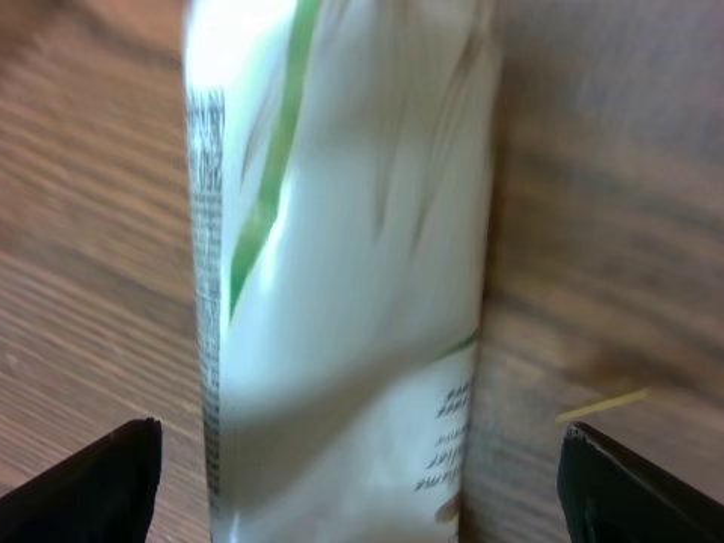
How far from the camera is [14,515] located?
0.195 feet

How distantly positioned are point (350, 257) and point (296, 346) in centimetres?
1.8

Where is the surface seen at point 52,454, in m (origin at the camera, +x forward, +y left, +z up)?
(0.163, 0.105, -0.062)

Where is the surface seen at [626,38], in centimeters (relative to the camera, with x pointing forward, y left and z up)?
(9.2, -5.0, 4.4)

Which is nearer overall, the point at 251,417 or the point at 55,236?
the point at 251,417

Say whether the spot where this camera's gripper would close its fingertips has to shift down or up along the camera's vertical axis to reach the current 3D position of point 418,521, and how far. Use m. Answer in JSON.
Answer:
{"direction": "down", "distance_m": 0.022}

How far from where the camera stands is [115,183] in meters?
0.128

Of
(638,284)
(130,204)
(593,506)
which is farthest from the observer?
(130,204)

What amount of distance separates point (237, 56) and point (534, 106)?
0.060m

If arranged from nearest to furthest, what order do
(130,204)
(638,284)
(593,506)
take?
1. (593,506)
2. (638,284)
3. (130,204)

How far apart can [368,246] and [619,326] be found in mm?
61

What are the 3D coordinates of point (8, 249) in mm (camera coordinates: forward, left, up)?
(144, 106, 7)

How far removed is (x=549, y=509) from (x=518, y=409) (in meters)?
0.028

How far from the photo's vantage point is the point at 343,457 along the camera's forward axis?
0.097m

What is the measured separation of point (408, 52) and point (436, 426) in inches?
2.88

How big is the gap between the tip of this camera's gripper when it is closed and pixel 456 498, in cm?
3.9

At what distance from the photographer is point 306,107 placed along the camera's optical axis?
72mm

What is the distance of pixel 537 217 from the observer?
10.4cm

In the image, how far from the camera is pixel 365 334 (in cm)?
8.9

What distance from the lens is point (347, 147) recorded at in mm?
75

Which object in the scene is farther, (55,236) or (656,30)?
(55,236)

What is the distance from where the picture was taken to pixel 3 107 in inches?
5.16

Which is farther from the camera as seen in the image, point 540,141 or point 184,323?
point 184,323

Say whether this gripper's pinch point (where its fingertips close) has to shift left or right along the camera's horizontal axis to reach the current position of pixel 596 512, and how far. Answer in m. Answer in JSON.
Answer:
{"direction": "right", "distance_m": 0.040}

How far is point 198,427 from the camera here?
0.143 meters

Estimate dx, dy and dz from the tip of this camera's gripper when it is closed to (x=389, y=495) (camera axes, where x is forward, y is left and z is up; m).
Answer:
(0.010, -0.007, -0.013)

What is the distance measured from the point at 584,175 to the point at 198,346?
0.106 metres
